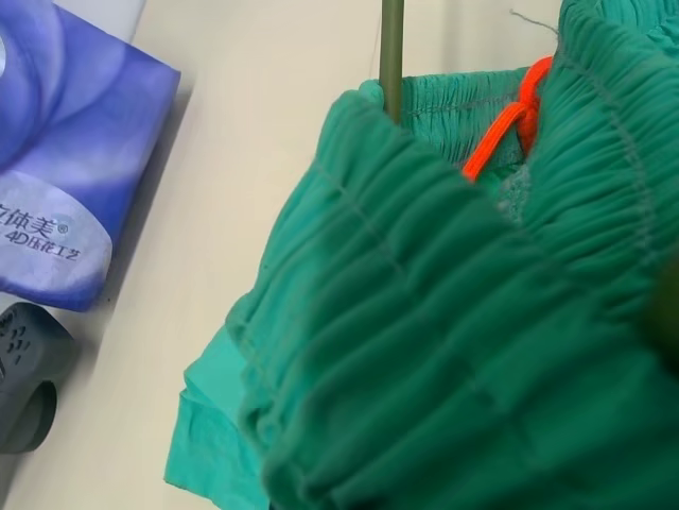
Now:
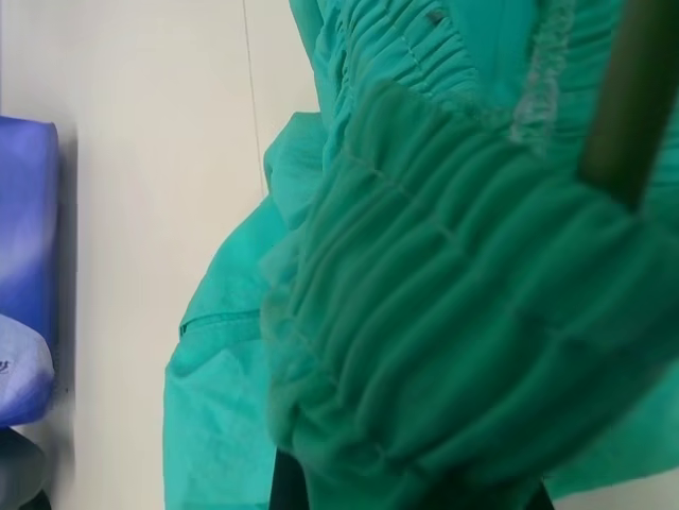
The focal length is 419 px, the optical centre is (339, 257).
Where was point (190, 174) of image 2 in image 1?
[285, 141]
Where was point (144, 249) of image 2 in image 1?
[222, 193]
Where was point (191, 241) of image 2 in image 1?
[268, 195]
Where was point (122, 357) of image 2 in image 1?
[170, 281]
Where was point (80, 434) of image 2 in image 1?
[106, 341]
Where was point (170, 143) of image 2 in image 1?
[274, 113]
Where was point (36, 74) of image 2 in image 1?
[169, 36]
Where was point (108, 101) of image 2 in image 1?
[228, 69]
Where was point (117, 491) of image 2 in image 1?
[125, 398]
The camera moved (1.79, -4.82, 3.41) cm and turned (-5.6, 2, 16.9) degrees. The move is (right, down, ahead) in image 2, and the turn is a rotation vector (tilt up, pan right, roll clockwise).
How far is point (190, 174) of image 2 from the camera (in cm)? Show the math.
Same point in image 1: (285, 141)
Lens distortion: small
With the camera's turn undone = (285, 141) rotated by (5.6, -2, -16.9) degrees = (230, 119)
Parallax in y = 119 − 174 = -55 px
Pixels from centre = 119 − 257 = -138 px
Depth = (focal length × move down − pixels from centre × move ahead) ÷ parallax = (419 × (-4.82) − (-138) × 3.41) ÷ (-55) = (-2019.58 − (-470.58)) ÷ (-55) = -1549 ÷ (-55) = 28.2 cm
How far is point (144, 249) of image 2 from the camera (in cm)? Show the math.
Same point in image 1: (222, 193)
Lens distortion: small
With the camera's turn undone = (222, 193) rotated by (5.6, -2, -16.9) degrees = (184, 190)
Parallax in y = 190 − 249 = -59 px
Pixels from centre = 190 − 257 = -67 px
Depth = (focal length × move down − pixels from centre × move ahead) ÷ parallax = (419 × (-4.82) − (-67) × 3.41) ÷ (-59) = (-2019.58 − (-228.47)) ÷ (-59) = -1791.11 ÷ (-59) = 30.4 cm
